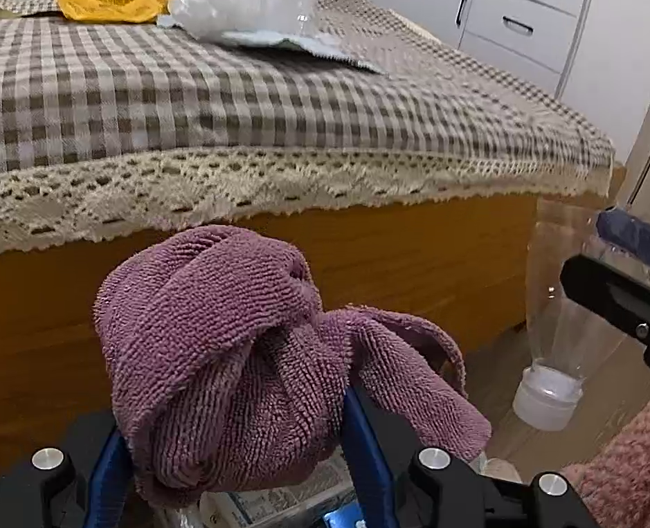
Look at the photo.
Tell me the distance from the viewpoint to the point at (567,250). (in centimetres) No need to be exact. Just the number.
Answer: 15
Please tell me whether the point at (245,434) or the point at (320,220) is farther from the camera.
Answer: point at (320,220)
the bunched purple towel seen at (216,346) vs the point at (412,380), which is further away
Answer: point at (412,380)
Next: the point at (232,36) or the point at (444,480), which is closer to the camera?
Answer: point at (444,480)
what is distance of the point at (4,138) to the camera
(in centimetres) No need to be exact. Just the number.
Answer: 13
